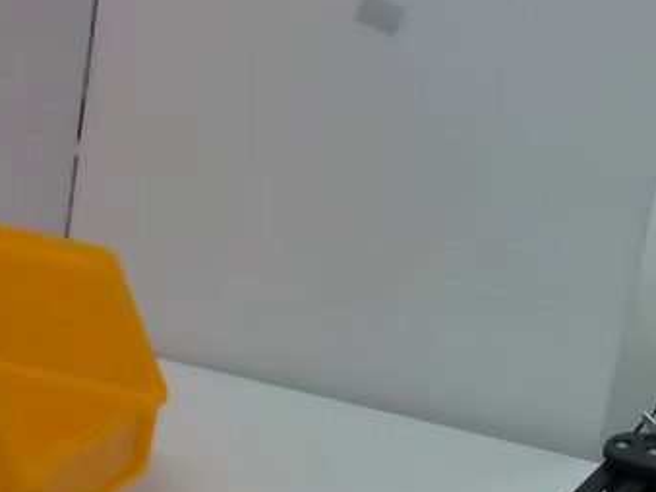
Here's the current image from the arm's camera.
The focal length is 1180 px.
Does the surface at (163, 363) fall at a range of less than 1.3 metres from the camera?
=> Yes.
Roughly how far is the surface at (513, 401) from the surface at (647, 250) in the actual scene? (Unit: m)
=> ~1.745 metres
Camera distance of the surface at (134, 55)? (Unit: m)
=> Roughly 0.848 metres.
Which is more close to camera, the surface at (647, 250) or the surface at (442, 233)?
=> The surface at (442, 233), I think.
